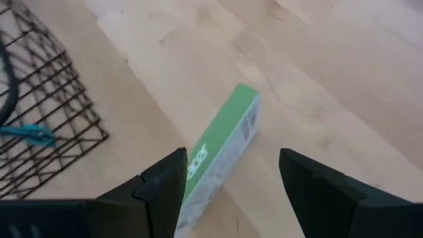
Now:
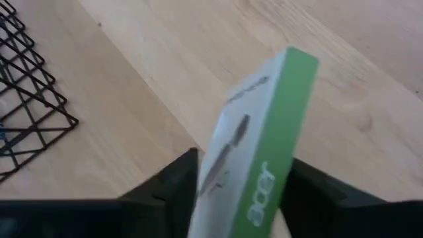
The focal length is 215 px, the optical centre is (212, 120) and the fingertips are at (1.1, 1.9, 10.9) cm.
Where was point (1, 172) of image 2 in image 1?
[50, 171]
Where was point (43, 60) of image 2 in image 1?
[84, 88]
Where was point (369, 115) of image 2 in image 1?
[325, 136]
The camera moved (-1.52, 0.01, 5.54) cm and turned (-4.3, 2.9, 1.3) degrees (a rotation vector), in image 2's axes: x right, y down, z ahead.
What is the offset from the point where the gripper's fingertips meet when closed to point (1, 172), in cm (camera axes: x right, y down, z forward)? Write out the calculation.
In image 1: (50, 171)
Lens distortion: small
Without the rotation = (50, 171) rotated by (4.3, -2.9, -1.3) degrees = (36, 160)
Disparity in x = 36 - 1 = 35 px
Pixels from centre = 36 - 212 = -176 px
Depth = (focal length × move right - pixels from centre × move ahead) / disparity = (215 × (-1.52) - (-176) × 5.54) / 35 = (-326.8 - (-975.04)) / 35 = 648.24 / 35 = 18.5 cm
Right of the camera ≈ -18.3 cm
Down from the camera ≈ 4.6 cm
From the fingertips = (right, down, depth) - fingertips = (-18.3, 4.6, 18.5) - (1.1, 1.9, 10.9) = (-19.4, 2.7, 7.6) cm
Would the fingertips close on that exact spot? no
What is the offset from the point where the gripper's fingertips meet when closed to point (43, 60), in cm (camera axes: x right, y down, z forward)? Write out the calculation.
In image 1: (84, 88)
Lens distortion: small
Without the rotation = (84, 88) rotated by (4.3, -2.9, -1.3) degrees = (66, 73)
Disparity in x = 66 - 43 = 23 px
Pixels from centre = 66 - 212 = -146 px
Depth = (focal length × move right - pixels from centre × move ahead) / disparity = (215 × (-1.52) - (-146) × 5.54) / 23 = (-326.8 - (-808.84)) / 23 = 482.04 / 23 = 21.0 cm
Right of the camera ≈ -16.7 cm
Down from the camera ≈ -5.9 cm
From the fingertips = (right, down, depth) - fingertips = (-16.7, -5.9, 21.0) - (1.1, 1.9, 10.9) = (-17.8, -7.8, 10.1) cm
Would the fingertips close on that exact spot? no
